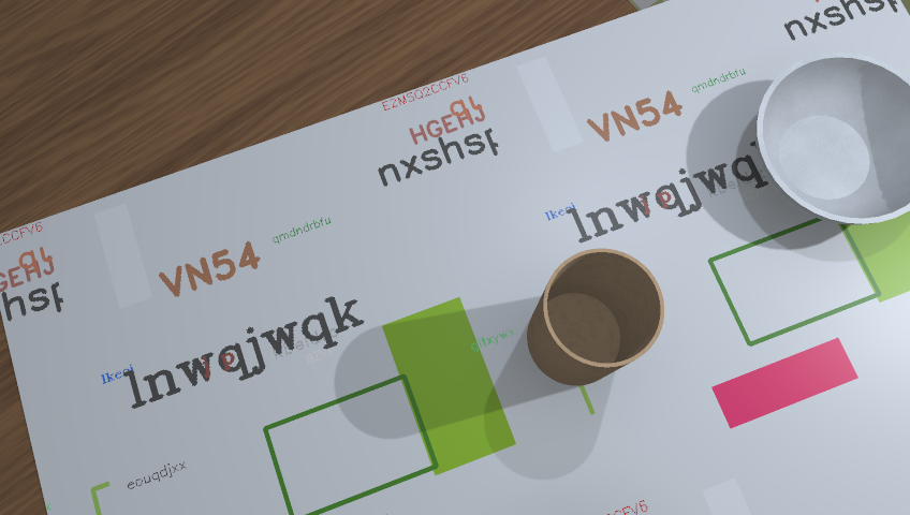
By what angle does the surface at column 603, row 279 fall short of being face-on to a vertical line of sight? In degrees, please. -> 90 degrees
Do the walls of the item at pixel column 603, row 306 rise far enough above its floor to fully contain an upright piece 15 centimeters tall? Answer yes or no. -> no
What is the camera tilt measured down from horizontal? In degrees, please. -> 76 degrees
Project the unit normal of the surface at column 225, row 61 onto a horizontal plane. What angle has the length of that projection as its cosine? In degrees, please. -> 90 degrees
